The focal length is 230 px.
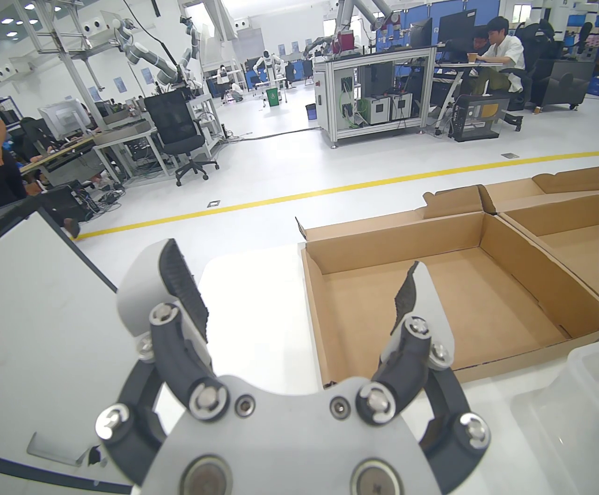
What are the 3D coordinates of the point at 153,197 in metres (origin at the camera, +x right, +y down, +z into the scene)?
(-1.757, -0.677, 2.776)

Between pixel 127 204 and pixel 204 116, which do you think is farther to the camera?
pixel 204 116

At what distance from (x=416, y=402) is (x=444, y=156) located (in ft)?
8.97

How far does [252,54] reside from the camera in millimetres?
5162

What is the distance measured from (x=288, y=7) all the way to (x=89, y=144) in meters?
4.68

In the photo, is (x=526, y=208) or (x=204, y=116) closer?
(x=526, y=208)

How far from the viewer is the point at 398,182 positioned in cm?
201.4

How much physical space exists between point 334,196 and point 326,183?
27.0 centimetres

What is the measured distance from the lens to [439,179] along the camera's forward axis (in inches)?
76.47

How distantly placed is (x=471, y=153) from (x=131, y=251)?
3.43m

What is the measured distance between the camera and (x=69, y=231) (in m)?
2.44

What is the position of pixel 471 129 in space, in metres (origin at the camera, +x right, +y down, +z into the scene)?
(2.062, -1.400, 2.444)

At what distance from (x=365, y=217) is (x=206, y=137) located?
2.88 meters

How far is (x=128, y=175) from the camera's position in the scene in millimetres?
3576

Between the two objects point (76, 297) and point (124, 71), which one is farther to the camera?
point (124, 71)

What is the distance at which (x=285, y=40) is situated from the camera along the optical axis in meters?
4.73

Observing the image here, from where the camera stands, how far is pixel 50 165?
2657 mm

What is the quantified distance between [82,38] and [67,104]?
99.9 cm

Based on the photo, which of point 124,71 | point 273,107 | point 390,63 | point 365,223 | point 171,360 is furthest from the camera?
point 273,107

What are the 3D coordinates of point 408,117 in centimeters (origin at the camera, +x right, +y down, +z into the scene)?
(151.7, -173.7, 282.4)

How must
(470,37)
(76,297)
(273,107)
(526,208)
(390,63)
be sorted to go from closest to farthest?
1. (526,208)
2. (76,297)
3. (470,37)
4. (390,63)
5. (273,107)

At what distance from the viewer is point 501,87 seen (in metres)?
2.33

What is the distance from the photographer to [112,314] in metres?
0.50
